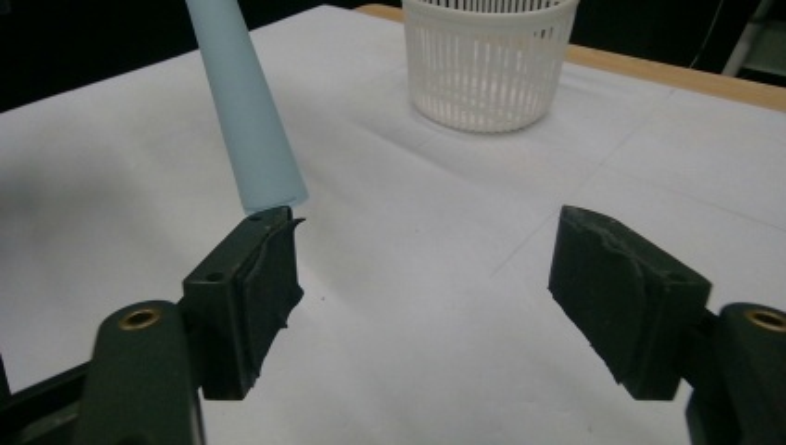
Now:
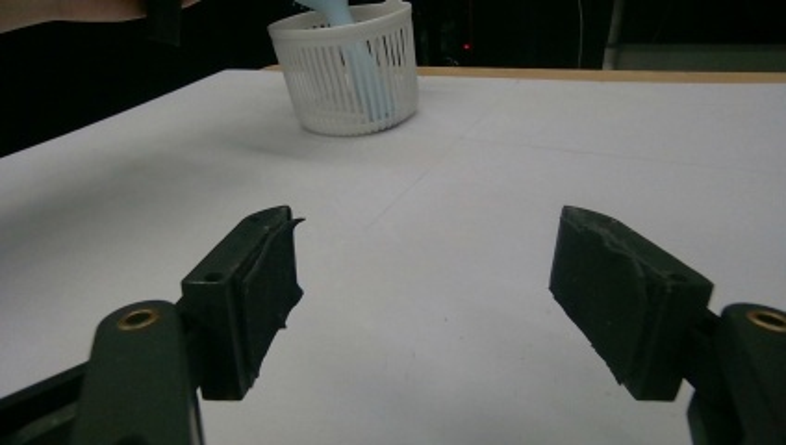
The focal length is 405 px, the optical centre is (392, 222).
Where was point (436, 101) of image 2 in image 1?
[569, 99]
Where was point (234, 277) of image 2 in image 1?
on the gripper
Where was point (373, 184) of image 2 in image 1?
[495, 208]
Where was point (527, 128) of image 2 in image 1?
[685, 167]
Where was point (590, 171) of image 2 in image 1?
[772, 255]
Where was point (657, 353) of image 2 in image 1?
on the gripper
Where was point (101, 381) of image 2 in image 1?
on the gripper
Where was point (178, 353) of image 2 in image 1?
on the gripper
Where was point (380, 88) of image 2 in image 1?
[518, 85]
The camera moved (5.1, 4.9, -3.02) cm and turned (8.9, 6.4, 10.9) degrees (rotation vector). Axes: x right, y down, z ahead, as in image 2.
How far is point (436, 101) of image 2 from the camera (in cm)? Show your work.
Same point in image 1: (569, 99)
Lens distortion: small
With the camera's turn undone = (569, 99) rotated by (-8.9, -6.4, -10.9) degrees = (494, 144)
Parallax in x = 494 − 436 = 58 px
Pixels from centre = 494 − 392 = 102 px
Depth = (focal length × move right − pixels from centre × move ahead) ÷ parallax = (405 × 5.1 − 102 × (-3.02)) ÷ 58 = (2065.5 − (-308.04)) ÷ 58 = 2373.54 ÷ 58 = 40.9 cm
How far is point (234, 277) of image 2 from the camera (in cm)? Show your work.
Same point in image 1: it moves with the camera, so can't triangulate
Depth by eye ≈ 7.0 cm
